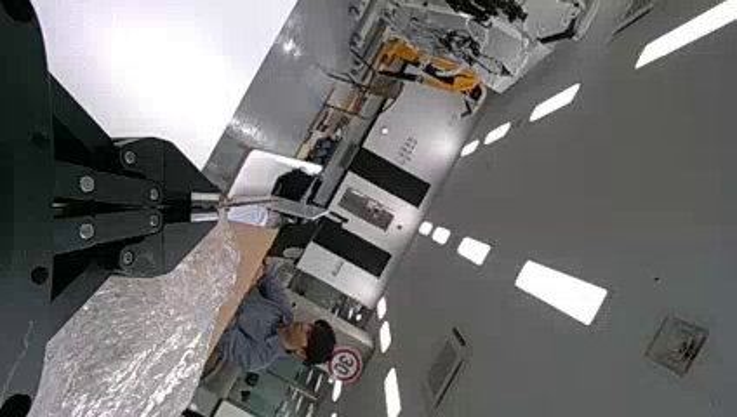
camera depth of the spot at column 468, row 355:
3.84 metres
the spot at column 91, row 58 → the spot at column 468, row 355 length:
4.09 metres
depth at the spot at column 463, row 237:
6.24 metres
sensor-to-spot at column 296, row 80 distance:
3.30 metres
